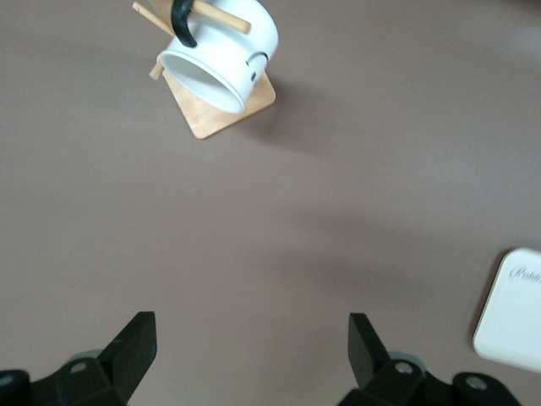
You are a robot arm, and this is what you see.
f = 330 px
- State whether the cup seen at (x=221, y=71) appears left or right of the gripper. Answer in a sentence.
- Compared with the jaws, the cup seen at (x=221, y=71) is off to the left.
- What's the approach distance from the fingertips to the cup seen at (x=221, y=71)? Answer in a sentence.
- Along the tool axis, the cup seen at (x=221, y=71) sits beyond the tool tip by 0.147 m.
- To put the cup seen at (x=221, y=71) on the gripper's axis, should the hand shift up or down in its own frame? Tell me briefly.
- Go up.
